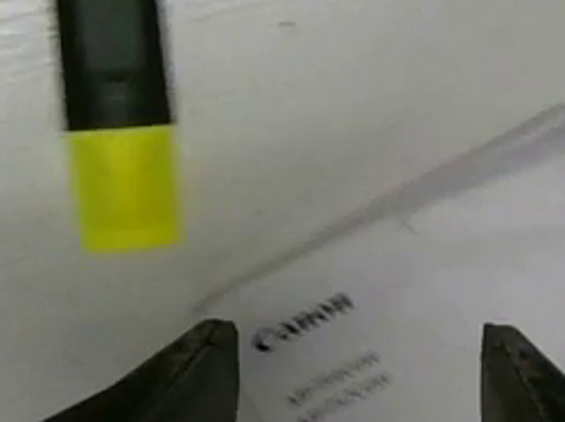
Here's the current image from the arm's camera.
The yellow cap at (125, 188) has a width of 2.5 cm.
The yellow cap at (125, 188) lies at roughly 22.9 cm from the camera.
